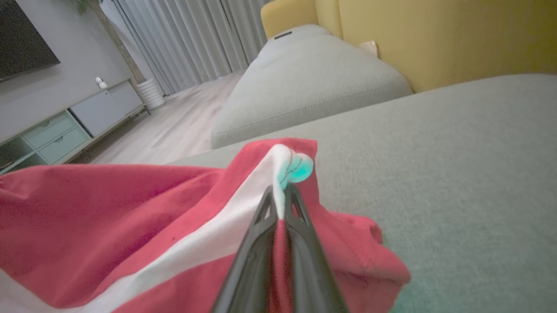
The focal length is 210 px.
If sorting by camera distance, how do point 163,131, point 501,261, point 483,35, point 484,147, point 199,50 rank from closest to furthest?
point 501,261 < point 484,147 < point 483,35 < point 163,131 < point 199,50

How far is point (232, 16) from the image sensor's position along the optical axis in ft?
9.909

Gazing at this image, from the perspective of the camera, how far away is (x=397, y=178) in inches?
7.80

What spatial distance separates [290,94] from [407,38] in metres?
0.319

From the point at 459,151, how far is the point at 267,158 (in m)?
0.204

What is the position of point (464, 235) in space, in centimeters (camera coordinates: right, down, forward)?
(12.7, 4.2, 14.3)

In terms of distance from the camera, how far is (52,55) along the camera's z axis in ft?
6.562

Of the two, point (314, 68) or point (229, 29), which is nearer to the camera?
point (314, 68)

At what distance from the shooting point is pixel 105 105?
7.122ft

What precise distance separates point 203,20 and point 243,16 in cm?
58.0

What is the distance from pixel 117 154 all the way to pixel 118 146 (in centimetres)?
24.1

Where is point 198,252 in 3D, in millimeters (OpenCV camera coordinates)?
(-41, 40, 109)

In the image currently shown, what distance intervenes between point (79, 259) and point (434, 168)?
287 millimetres

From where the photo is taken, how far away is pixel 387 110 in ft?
1.050

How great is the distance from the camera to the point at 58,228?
0.135 m

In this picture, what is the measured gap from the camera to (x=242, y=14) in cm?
300.5

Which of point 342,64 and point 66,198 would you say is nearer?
point 66,198

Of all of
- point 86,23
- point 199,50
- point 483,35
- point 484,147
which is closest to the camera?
point 484,147

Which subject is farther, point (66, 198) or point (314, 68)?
point (314, 68)

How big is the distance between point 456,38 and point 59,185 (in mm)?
606

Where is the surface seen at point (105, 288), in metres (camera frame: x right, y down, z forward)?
(-0.103, 0.069, 0.124)

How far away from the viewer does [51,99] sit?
2022mm

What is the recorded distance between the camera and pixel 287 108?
0.548 meters
